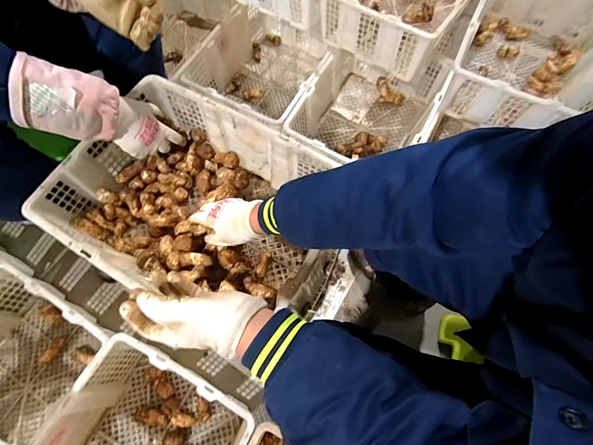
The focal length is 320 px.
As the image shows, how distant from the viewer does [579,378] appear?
0.628 ft

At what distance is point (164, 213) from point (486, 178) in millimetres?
594

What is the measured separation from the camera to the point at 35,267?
0.87 meters

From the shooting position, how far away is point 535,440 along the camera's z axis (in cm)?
15.5

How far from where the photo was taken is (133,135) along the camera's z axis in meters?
0.57

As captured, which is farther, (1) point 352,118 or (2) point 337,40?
(1) point 352,118

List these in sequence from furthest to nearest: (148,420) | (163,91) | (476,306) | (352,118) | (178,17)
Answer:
(178,17) → (352,118) → (148,420) → (163,91) → (476,306)

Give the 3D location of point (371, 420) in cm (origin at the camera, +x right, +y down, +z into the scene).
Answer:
(6.8, 17.7, 28.1)

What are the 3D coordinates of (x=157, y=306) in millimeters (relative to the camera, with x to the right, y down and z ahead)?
(-143, 86, 323)

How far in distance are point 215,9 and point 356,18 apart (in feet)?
2.12

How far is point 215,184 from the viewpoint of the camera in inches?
27.61

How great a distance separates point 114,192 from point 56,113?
0.19 metres

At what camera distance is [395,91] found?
1.11m

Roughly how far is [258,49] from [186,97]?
0.67 meters

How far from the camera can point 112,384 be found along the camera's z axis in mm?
723

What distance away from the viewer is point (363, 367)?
301 mm

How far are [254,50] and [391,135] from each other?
0.59m

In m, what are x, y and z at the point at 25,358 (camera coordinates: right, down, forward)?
(-0.692, 0.347, 0.800)

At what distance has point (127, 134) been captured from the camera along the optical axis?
0.57 metres

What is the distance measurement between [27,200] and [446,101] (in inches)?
37.93

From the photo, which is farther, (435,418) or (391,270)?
(391,270)

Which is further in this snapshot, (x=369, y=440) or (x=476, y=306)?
(x=476, y=306)

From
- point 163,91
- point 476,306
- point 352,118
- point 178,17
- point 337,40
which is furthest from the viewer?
point 178,17
